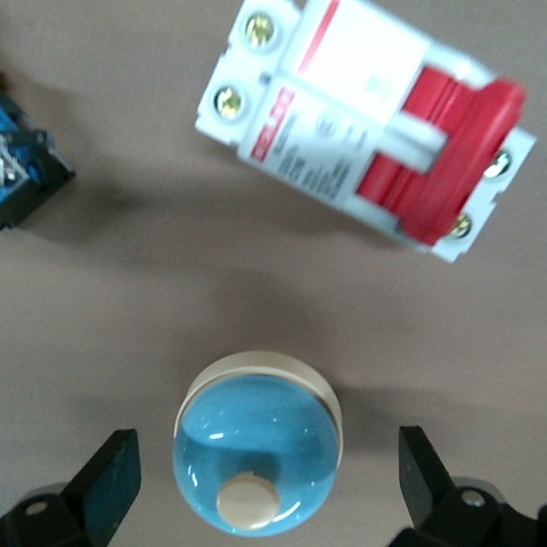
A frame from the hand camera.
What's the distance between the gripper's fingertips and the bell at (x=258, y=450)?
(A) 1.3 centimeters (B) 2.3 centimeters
(B) 2.3 centimeters
